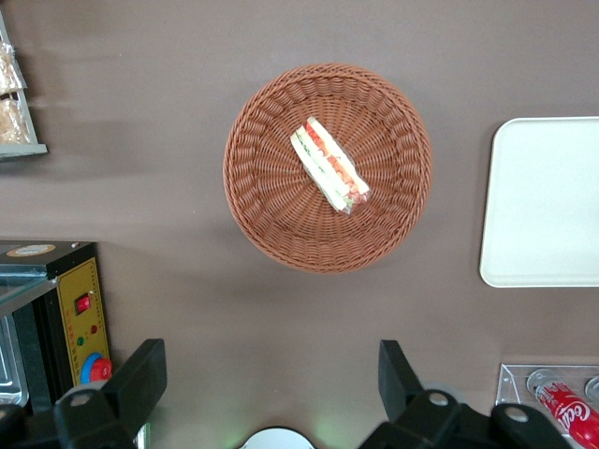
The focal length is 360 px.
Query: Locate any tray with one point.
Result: (543, 201)
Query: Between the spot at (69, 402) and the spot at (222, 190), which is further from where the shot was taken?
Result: The spot at (222, 190) is more distant.
